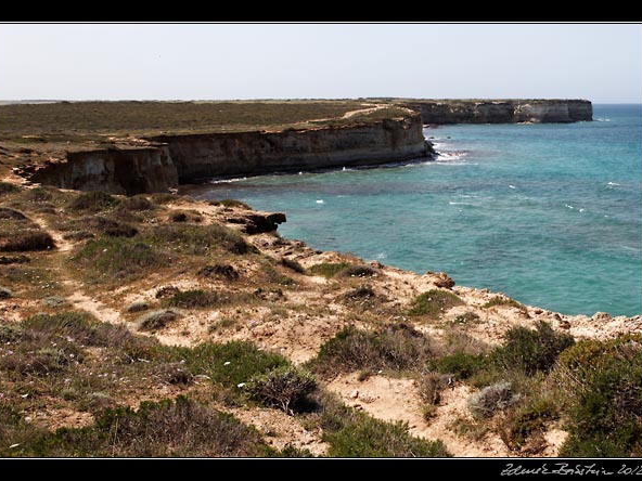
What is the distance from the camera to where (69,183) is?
37406 millimetres

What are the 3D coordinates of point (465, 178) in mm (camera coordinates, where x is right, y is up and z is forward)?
(14760, 6358, 58151)

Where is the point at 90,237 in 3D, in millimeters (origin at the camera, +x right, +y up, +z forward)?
(-8273, 97, 20422)

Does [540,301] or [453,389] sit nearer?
[453,389]

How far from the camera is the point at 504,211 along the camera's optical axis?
40.5 m

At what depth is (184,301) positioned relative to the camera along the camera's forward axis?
45.1 feet

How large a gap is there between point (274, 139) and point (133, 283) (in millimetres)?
48588

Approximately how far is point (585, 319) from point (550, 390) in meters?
10.8

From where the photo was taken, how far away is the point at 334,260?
70.5ft

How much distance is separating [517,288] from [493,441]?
17961 mm

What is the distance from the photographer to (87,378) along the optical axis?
26.6 ft

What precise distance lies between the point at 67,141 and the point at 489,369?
4479cm

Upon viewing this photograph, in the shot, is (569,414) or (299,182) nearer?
(569,414)

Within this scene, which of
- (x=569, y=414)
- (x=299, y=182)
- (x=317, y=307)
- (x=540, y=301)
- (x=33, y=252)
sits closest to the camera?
(x=569, y=414)

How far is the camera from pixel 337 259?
21674mm

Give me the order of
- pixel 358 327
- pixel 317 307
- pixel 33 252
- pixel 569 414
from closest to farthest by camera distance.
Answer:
pixel 569 414
pixel 358 327
pixel 317 307
pixel 33 252

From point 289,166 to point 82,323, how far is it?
5331cm

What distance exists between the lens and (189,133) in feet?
188

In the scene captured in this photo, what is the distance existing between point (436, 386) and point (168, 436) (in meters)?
3.95

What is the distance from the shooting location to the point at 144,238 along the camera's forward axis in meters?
20.2

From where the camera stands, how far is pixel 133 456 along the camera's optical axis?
19.1 feet

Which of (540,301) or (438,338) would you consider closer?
(438,338)

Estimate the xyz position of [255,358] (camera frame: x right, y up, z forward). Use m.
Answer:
(-1.08, -1.93, 9.33)
